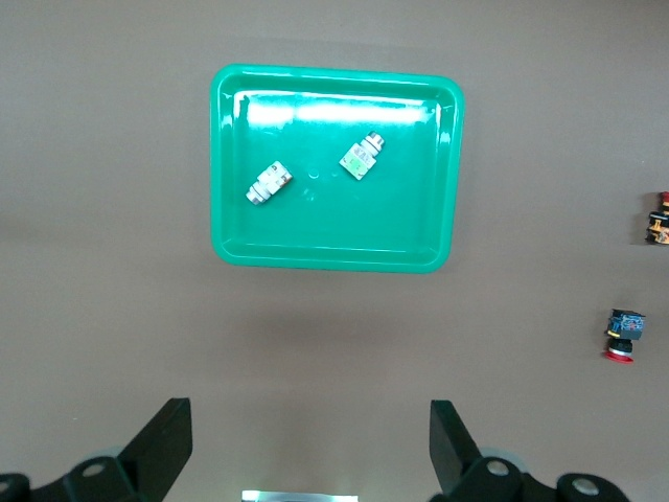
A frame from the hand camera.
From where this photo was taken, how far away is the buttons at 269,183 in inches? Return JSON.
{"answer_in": 21.4}

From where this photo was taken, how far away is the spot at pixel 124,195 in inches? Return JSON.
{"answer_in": 22.4}

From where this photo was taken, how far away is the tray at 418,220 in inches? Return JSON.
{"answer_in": 23.1}

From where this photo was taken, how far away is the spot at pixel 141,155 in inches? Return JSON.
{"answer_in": 22.1}

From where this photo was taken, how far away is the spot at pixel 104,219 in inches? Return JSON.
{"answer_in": 22.7}

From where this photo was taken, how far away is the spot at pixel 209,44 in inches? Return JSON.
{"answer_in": 21.0}

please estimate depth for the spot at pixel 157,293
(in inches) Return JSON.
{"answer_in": 23.7}

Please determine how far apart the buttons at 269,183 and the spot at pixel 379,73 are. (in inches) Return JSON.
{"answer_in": 8.0}

